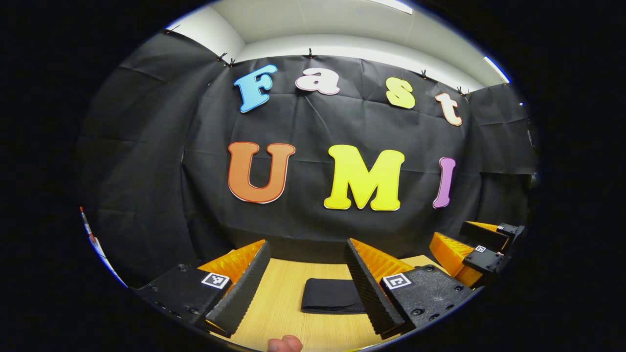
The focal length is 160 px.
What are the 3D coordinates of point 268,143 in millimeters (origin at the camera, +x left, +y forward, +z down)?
(199, 680, -184)

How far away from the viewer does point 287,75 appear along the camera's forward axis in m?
0.688

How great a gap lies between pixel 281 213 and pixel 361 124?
0.566 metres

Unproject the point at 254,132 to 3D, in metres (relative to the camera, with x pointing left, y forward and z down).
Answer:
(0.276, 0.684, -0.251)

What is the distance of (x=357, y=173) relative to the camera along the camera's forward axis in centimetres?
63.2

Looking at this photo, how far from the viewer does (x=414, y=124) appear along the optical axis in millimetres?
605

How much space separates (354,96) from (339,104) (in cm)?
10.2

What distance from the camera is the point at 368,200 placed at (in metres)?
0.633

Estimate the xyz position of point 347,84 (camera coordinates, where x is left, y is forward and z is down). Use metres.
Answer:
(-0.185, 0.646, -0.546)

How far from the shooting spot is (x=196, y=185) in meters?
0.637

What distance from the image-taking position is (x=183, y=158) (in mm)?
622

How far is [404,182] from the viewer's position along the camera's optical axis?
616mm

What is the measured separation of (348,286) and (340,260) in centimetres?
20.8

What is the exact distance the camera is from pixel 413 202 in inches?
24.10

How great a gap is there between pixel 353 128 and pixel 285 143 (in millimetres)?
311

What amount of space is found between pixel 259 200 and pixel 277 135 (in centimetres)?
34.4

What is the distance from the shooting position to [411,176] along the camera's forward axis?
613 mm

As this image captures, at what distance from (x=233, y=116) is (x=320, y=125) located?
0.471 metres
